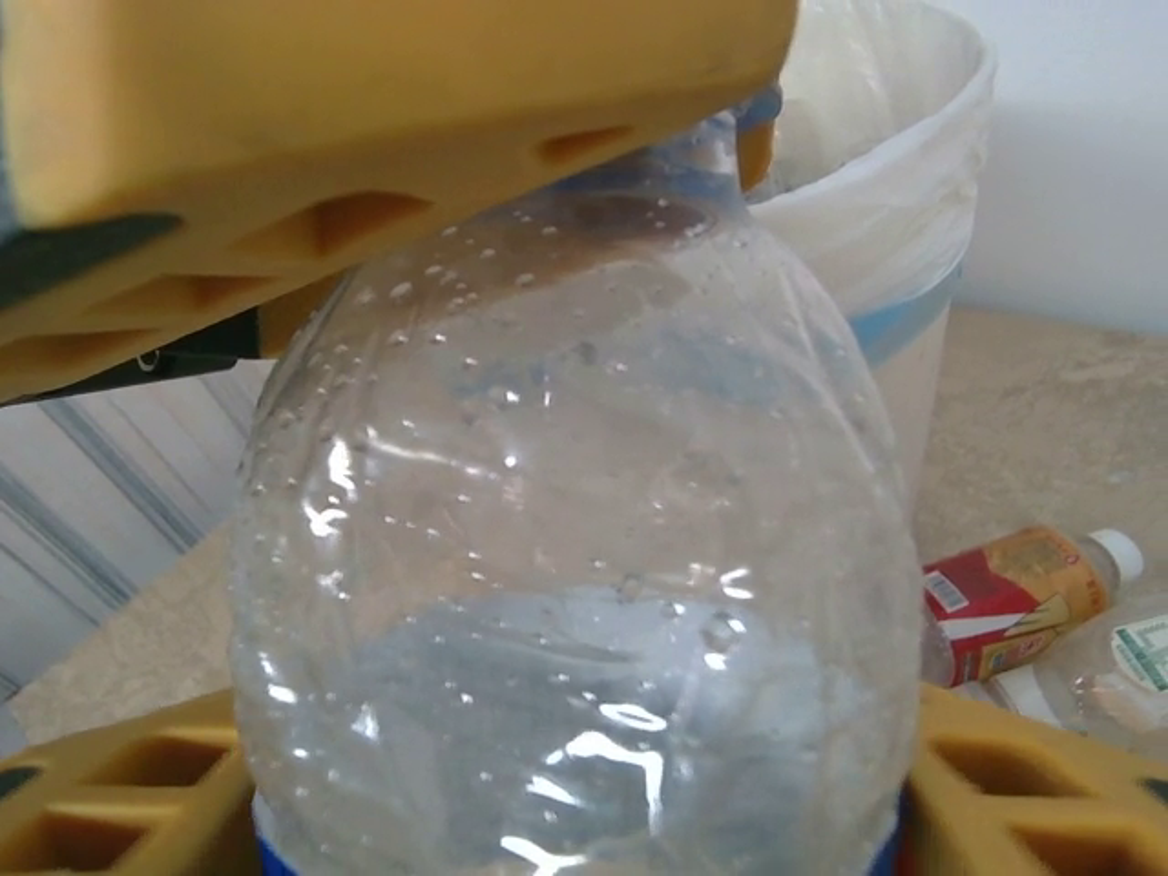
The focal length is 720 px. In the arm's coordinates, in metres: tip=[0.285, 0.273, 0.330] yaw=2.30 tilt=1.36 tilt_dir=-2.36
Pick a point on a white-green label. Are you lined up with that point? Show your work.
White-green label: at (1137, 643)
Spot straight below the gripper: (585, 692)
Offset right in the image: about 0.193 m
Offset up in the image: about 0.140 m
Image right, in the arm's axes = (cos(yaw), sin(yaw)) = (cos(2.30), sin(2.30)) = (-0.666, 0.746)
Image up, in the arm's axes = (-sin(yaw), cos(yaw)) = (-0.746, -0.666)
Move = offset right * image right + offset up * image up = 0.193 * (-0.666, 0.746) + 0.140 * (-0.746, -0.666) = (-0.233, 0.051) m
Target = tip + move = (0.285, 0.273) + (-0.233, 0.051) = (0.052, 0.324) m
Distance to move = sqrt((-0.233)^2 + 0.051^2) = 0.239 m
Lined up (within 0.02 m)? 0.239 >= 0.02, so no
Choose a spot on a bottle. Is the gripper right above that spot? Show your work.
Bottle: at (1011, 594)
Spot straight below the gripper: (585, 692)
Offset right in the image: about 0.155 m
Offset up in the image: about 0.177 m
Image right, in the arm's axes = (cos(yaw), sin(yaw)) = (cos(2.30), sin(2.30)) = (-0.666, 0.746)
Image up, in the arm's axes = (-sin(yaw), cos(yaw)) = (-0.746, -0.666)
Move = offset right * image right + offset up * image up = 0.155 * (-0.666, 0.746) + 0.177 * (-0.746, -0.666) = (-0.235, -0.002) m
Target = tip + move = (0.285, 0.273) + (-0.235, -0.002) = (0.050, 0.271) m
Distance to move = sqrt((-0.235)^2 + (-0.002)^2) = 0.235 m
Lined up (within 0.02 m)? 0.235 >= 0.02, so no
